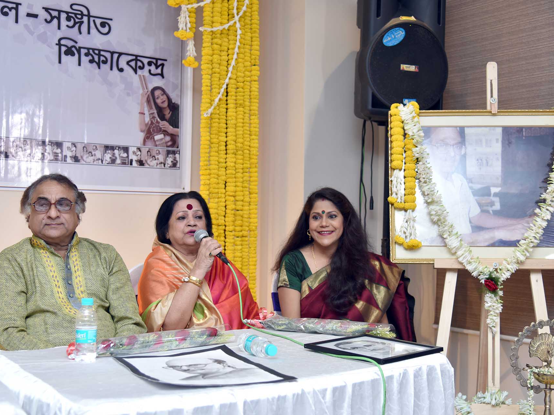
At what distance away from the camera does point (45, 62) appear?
343 cm

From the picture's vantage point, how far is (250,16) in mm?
3555

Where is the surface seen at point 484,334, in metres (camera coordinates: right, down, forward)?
(1.03, 0.63, 2.78)

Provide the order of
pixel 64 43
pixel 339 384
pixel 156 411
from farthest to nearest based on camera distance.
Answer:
pixel 64 43 > pixel 339 384 > pixel 156 411

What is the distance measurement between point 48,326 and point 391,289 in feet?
5.20

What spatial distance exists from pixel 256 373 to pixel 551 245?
1.95m

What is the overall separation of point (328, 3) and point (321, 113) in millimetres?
731

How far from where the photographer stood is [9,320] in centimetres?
201

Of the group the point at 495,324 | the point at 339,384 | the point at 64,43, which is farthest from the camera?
the point at 64,43

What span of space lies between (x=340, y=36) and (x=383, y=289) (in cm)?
182

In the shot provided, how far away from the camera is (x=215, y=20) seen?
11.3 feet

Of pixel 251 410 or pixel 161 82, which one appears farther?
pixel 161 82

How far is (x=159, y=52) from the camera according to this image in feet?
12.4

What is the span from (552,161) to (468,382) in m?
1.44

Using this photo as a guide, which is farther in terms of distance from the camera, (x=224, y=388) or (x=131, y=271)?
(x=131, y=271)

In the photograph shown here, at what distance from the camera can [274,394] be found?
125 cm

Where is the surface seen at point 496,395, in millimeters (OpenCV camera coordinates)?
(1035, 884, 2633)

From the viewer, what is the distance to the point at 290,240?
2.94m

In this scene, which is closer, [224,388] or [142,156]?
[224,388]

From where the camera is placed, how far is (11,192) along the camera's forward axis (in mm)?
3356

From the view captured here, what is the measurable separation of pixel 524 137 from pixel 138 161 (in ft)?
7.66

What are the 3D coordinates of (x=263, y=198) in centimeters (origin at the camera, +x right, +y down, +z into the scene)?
(-10, -7, 405)

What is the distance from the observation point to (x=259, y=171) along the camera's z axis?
4.11 m
